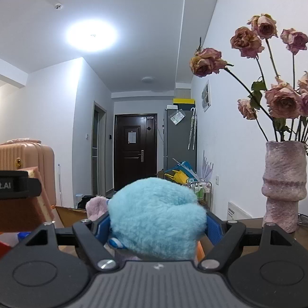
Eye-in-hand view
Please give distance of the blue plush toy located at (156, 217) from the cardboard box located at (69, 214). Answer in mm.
Around 357 millimeters, point to point.
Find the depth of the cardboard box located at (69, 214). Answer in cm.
I'd say 37.7 centimeters.
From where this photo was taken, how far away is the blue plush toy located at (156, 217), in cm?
Depth: 10.7 centimeters.
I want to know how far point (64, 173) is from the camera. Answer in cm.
That's 253.4 centimeters.
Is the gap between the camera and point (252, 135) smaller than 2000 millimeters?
yes
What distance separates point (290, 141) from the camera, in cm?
Depth: 32.9 centimeters.
